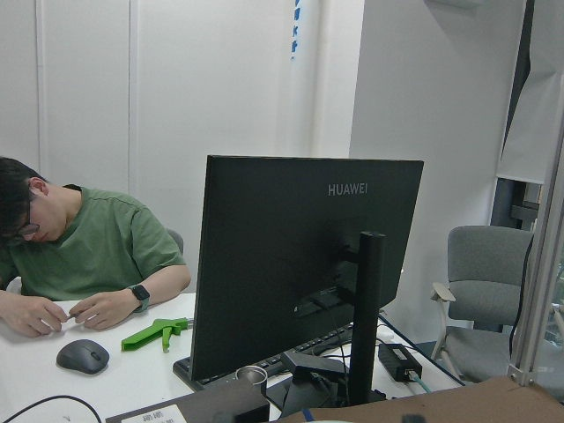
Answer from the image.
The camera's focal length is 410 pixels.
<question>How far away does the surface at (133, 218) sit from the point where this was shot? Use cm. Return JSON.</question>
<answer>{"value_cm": 122.1}</answer>
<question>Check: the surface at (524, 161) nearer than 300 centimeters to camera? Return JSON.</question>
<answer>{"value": true}</answer>
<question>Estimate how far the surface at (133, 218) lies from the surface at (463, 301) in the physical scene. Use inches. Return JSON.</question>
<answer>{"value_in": 55.9}</answer>
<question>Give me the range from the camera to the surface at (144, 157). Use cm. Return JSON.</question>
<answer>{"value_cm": 222.5}</answer>
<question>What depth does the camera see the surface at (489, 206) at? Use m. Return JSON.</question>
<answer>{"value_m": 2.260}</answer>
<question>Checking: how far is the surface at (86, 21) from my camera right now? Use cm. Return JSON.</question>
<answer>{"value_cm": 200.3}</answer>
